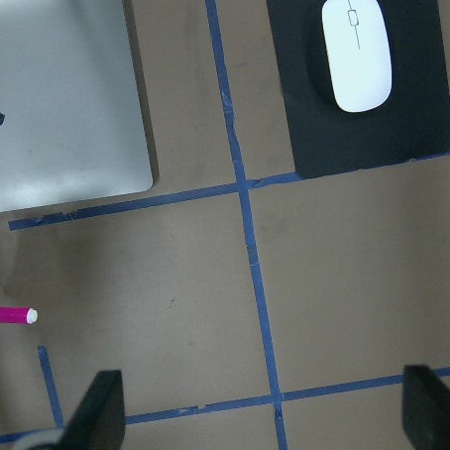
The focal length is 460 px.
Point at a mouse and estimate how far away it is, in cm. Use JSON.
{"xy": [355, 31], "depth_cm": 43.0}
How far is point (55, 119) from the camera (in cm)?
45.6
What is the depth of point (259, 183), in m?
0.47
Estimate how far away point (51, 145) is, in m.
0.46
